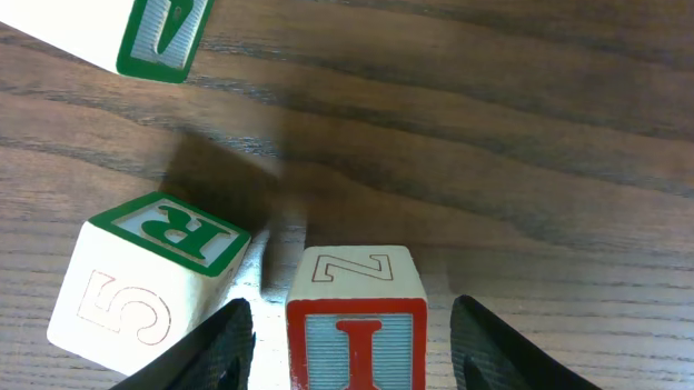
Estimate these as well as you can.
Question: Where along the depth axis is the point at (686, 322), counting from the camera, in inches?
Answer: 4.2 inches.

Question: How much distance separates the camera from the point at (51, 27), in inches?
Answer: 2.5 inches.

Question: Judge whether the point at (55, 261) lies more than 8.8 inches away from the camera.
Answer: No.

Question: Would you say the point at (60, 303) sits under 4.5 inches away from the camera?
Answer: Yes.

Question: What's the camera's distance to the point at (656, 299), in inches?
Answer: 4.2 inches.

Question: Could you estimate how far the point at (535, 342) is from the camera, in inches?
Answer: 4.3 inches.

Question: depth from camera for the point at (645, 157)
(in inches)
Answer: 3.8 inches.

